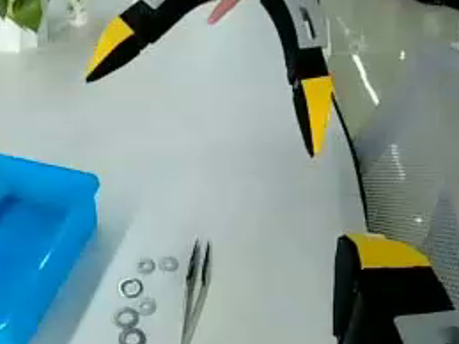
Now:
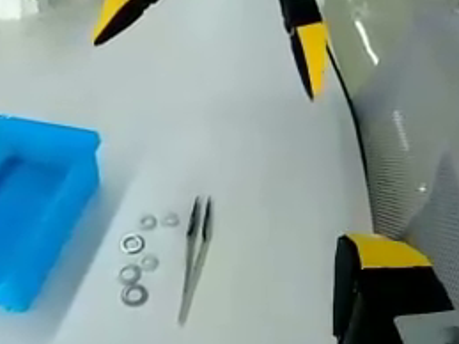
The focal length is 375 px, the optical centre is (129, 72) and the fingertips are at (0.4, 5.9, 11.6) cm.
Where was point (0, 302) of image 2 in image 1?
out of view
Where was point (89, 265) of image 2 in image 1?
[86, 308]
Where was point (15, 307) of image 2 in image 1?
out of view
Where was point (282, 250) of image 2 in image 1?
[280, 295]
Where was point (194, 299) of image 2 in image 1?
out of view
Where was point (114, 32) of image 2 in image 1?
[109, 69]
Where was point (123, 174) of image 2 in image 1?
[121, 219]
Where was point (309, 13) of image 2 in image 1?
[315, 65]
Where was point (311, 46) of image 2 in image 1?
[315, 100]
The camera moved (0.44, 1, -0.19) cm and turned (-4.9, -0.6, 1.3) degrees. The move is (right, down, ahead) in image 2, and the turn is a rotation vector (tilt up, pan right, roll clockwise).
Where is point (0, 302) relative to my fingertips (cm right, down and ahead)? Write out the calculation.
Same point in image 1: out of view, so can't triangulate
Depth by eye ≈ 20.4 cm
Right of the camera ≈ -8.5 cm
Down from the camera ≈ 15.3 cm
From the fingertips = (right, down, depth) - fingertips = (-8.5, 15.3, 20.4) - (0.4, 5.9, 11.6) = (-8.9, 9.4, 8.8) cm
Between the fingers? no
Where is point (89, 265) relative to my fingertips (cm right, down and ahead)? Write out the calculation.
Same point in image 1: (86, 308)
Lens distortion: too large to triangulate
Depth by eye ≈ 25.9 cm
Right of the camera ≈ -3.0 cm
Down from the camera ≈ 14.8 cm
From the fingertips = (right, down, depth) - fingertips = (-3.0, 14.8, 25.9) - (0.4, 5.9, 11.6) = (-3.4, 8.9, 14.3) cm
Between the fingers? no
